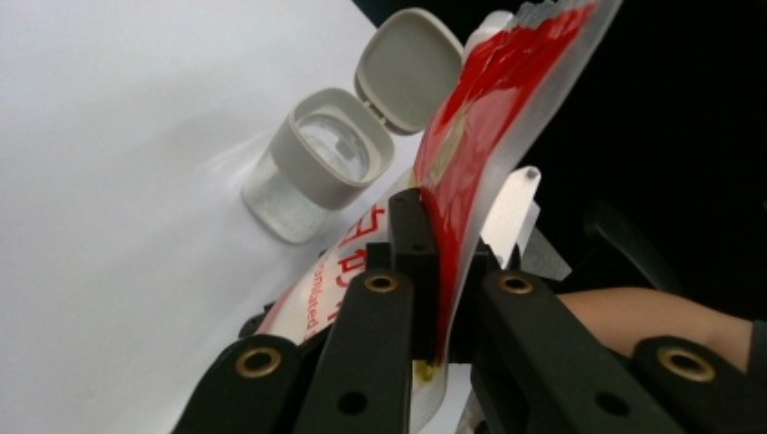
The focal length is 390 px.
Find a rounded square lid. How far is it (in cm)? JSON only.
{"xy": [407, 67], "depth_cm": 28.5}
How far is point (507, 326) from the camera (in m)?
0.066
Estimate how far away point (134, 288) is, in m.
0.247
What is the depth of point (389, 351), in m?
0.061
